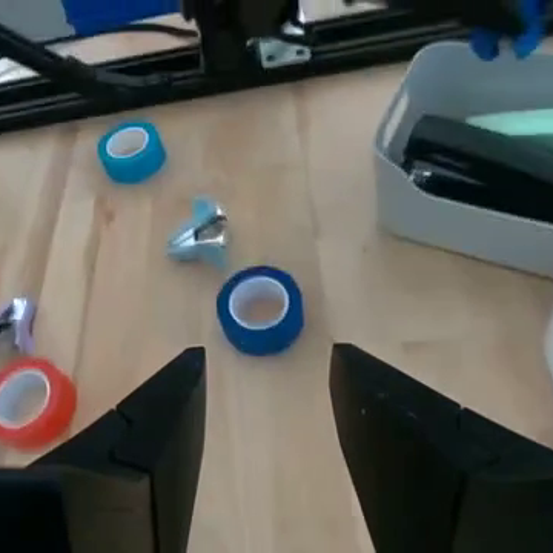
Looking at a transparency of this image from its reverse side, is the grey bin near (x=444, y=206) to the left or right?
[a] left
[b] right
a
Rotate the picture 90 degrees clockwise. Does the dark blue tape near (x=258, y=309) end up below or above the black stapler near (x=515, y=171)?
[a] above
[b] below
a
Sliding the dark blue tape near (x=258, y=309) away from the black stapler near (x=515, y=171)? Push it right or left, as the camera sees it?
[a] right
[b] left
b
